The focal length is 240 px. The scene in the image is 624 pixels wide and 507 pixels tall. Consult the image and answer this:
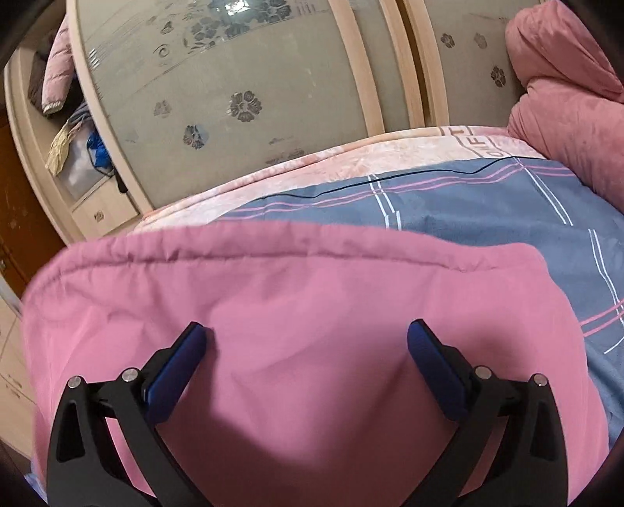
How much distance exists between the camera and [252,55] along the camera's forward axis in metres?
0.46

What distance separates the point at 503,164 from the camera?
0.33 meters

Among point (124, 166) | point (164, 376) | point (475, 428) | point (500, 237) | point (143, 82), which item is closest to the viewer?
point (475, 428)

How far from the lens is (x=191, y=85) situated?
1.600ft

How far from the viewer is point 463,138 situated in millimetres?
448

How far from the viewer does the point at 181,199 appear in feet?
2.35

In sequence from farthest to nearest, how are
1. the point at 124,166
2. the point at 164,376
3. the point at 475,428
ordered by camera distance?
the point at 124,166, the point at 164,376, the point at 475,428

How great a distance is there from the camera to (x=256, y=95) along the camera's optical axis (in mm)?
538

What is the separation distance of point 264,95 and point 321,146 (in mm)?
225

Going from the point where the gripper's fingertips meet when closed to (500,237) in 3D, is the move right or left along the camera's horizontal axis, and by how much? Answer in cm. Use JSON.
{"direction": "right", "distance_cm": 22.8}

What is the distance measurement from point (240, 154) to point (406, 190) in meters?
0.51

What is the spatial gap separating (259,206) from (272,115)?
0.34 m

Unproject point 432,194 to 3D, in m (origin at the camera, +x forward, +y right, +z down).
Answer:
(0.313, 0.182, -0.088)

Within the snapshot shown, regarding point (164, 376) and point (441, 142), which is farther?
point (441, 142)

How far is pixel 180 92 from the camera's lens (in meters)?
0.49

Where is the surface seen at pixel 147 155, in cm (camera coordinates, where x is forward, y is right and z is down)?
(59.6, -51.7, -31.5)

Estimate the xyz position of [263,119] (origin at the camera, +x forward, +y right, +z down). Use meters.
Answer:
(0.586, -0.124, -0.376)

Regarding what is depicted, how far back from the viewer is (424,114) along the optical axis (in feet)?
1.95

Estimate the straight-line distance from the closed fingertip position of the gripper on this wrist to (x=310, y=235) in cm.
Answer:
5.4

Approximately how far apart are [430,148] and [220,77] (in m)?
0.57

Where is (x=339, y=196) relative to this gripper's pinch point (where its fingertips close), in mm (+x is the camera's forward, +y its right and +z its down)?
(239, 48, -127)

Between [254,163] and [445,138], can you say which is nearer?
[445,138]

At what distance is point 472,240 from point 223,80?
67.3 cm

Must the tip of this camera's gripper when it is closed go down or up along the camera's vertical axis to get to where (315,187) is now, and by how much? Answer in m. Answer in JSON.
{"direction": "up", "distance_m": 0.158}

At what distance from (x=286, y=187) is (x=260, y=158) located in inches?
10.51

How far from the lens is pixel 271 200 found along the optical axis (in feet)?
1.39

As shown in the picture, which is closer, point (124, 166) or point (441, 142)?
point (441, 142)
